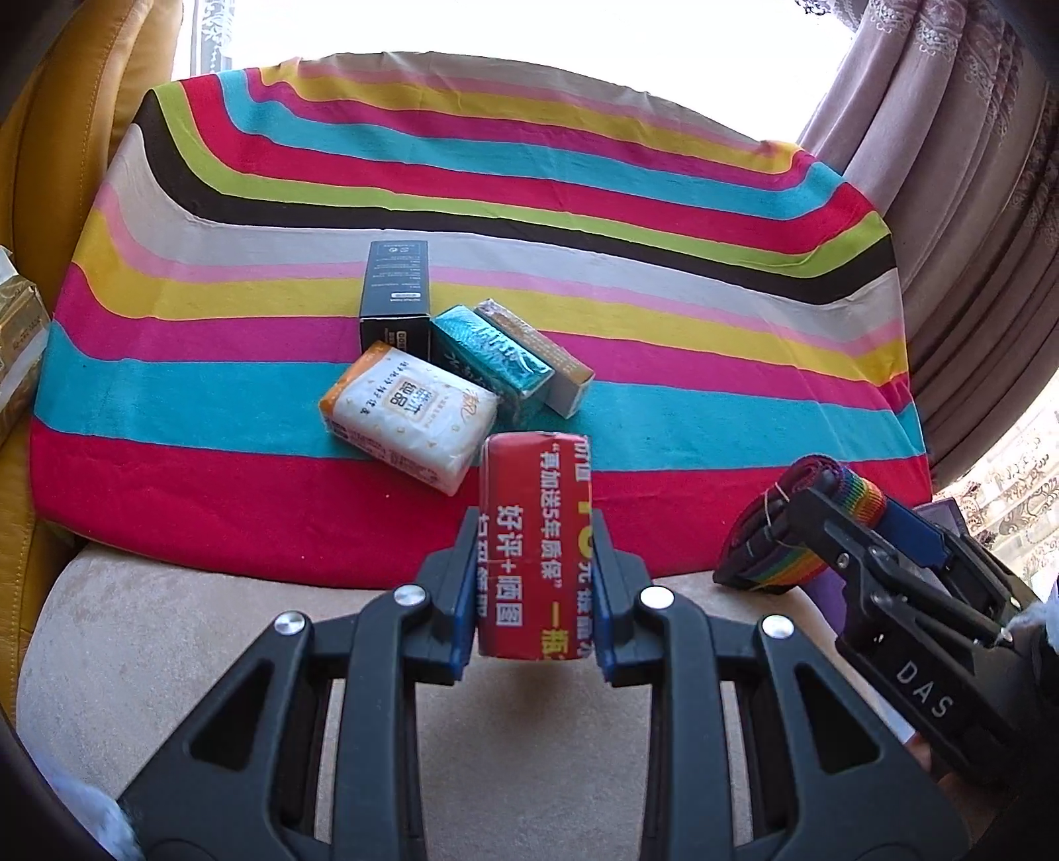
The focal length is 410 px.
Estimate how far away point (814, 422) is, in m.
0.29
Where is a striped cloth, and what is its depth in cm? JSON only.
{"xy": [596, 219], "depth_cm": 41.7}
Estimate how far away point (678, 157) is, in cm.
48.5
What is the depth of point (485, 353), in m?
0.20
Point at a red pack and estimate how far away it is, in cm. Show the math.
Location: (533, 550)
Endpoints: (480, 546), (591, 546)
Size in pixels = 591 − 480 = 111 px
True size ≈ 2.6 cm
Distance = focal length × true size ÷ size in pixels = 410 × 2.6 ÷ 111 = 9.6 cm
